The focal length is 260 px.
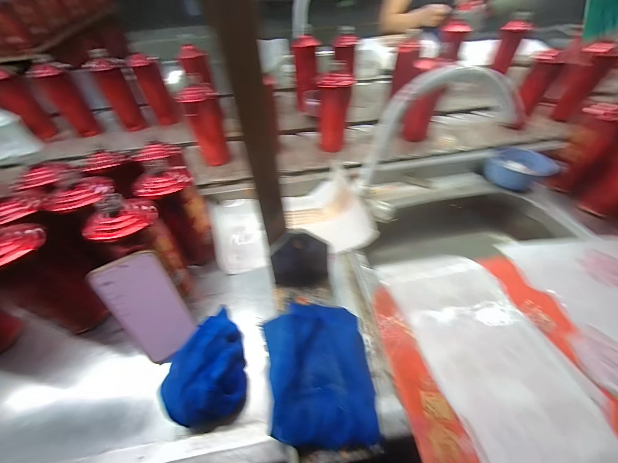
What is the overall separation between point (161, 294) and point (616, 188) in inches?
32.70

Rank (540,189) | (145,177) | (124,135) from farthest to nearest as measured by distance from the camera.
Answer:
(124,135) → (540,189) → (145,177)

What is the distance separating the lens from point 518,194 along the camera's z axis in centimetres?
58.9

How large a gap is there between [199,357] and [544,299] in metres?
0.515

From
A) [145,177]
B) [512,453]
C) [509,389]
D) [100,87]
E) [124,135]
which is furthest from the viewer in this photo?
[124,135]

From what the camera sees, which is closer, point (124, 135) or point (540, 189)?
point (540, 189)

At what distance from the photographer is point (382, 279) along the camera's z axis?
45.4cm

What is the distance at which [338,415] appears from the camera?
0.995 ft

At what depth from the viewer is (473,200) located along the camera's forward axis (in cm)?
61.3

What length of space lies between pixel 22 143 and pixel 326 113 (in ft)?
2.477

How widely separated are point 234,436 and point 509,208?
2.242ft

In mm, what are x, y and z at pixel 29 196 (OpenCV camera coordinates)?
(-390, -49, 365)

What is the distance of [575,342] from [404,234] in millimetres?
329

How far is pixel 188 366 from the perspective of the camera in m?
0.328

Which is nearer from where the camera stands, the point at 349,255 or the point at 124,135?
the point at 349,255

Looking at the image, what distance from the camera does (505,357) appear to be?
1.163 feet

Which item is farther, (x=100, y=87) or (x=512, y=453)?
(x=100, y=87)

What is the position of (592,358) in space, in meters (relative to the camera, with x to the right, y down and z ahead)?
(0.385, 0.173, 0.356)

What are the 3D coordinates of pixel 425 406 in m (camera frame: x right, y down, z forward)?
(0.144, 0.217, 0.324)

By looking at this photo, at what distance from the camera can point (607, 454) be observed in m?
0.286

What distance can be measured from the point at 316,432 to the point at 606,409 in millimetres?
350

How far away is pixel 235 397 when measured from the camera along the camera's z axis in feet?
1.073

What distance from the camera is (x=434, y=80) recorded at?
13.83 inches
